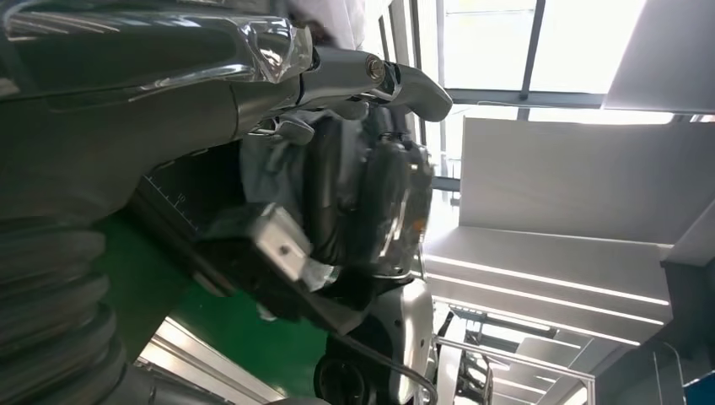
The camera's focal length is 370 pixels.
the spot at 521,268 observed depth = 4.497 m
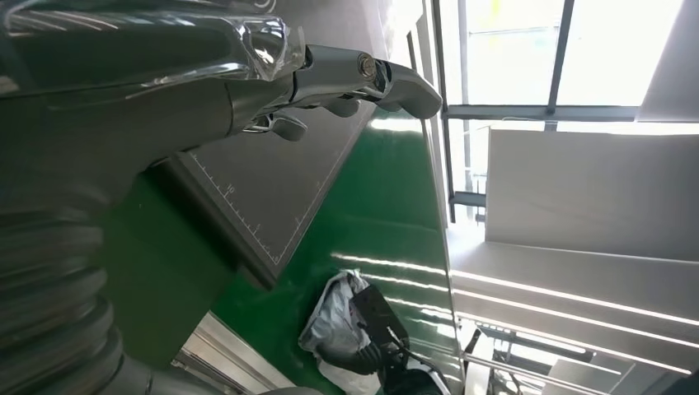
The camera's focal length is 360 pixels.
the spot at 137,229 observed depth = 0.273 m
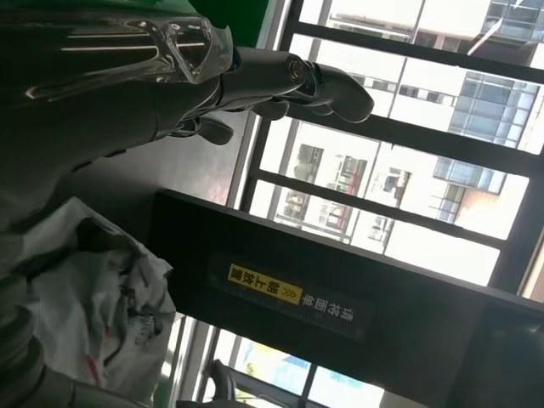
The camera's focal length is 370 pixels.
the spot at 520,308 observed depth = 0.397 m
